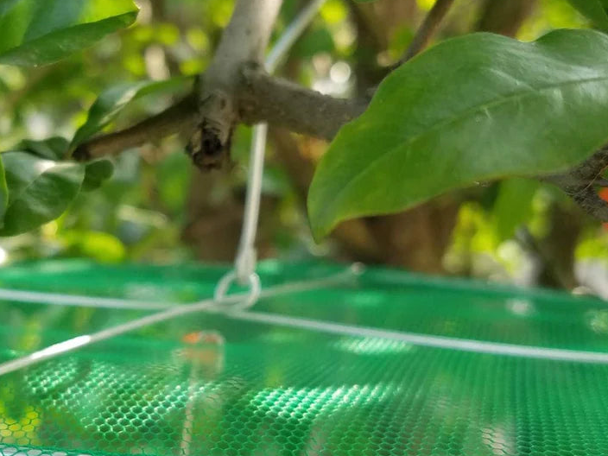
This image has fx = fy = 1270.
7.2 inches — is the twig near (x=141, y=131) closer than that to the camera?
No.
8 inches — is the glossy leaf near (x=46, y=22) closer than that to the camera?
No.
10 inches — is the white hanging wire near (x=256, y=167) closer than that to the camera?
No.
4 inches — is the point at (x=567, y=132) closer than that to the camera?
No.
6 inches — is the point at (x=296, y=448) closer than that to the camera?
No.
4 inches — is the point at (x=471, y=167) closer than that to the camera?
No.
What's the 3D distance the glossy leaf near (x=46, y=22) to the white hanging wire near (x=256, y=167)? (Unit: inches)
4.4
